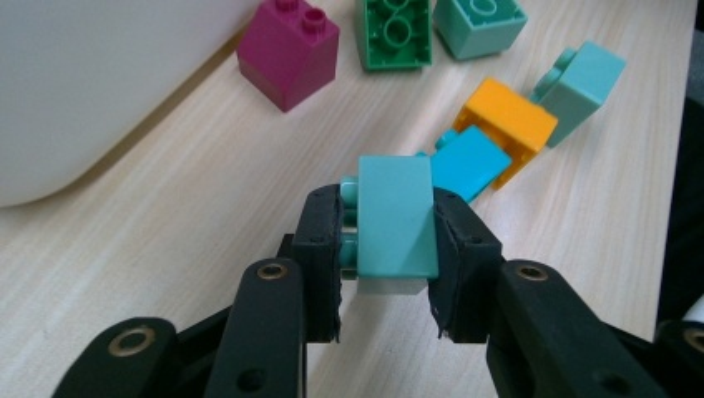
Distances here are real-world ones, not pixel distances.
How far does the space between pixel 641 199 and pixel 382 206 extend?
0.459 feet

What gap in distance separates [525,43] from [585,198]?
93mm

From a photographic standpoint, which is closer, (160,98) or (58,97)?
(58,97)

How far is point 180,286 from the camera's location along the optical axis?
0.13 meters

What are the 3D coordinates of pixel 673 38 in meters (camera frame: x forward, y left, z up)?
(0.211, -0.189, 0.095)

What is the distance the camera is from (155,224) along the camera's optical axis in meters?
0.13

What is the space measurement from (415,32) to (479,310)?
0.473ft

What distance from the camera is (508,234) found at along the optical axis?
0.15 meters

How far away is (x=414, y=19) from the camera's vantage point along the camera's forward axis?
0.17m

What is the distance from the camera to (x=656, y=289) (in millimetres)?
145

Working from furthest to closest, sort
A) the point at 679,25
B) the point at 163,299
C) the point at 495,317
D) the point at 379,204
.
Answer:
the point at 679,25
the point at 163,299
the point at 379,204
the point at 495,317

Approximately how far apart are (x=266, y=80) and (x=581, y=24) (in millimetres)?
187

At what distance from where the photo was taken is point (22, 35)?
90 millimetres

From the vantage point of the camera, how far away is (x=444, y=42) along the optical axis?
0.19m

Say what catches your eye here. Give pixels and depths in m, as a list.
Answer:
- pale teal brick (396, 224): 0.093 m
- orange brick (505, 125): 0.130 m
- blue brick (469, 161): 0.122 m

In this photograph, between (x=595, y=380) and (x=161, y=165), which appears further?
(x=161, y=165)

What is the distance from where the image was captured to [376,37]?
0.17 meters

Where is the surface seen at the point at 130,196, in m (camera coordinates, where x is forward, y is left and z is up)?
(0.137, 0.084, 0.001)
